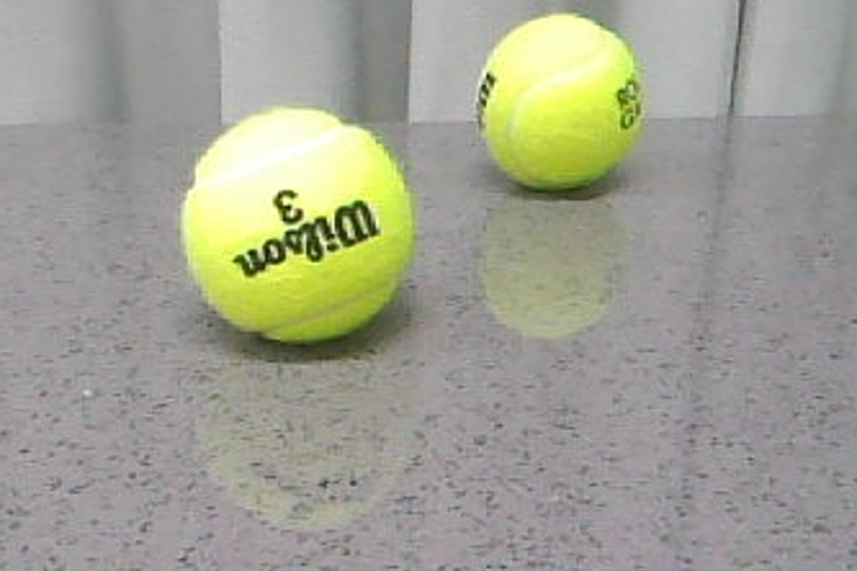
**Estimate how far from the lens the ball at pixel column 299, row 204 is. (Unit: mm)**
359

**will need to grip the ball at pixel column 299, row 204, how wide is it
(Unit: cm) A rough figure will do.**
7

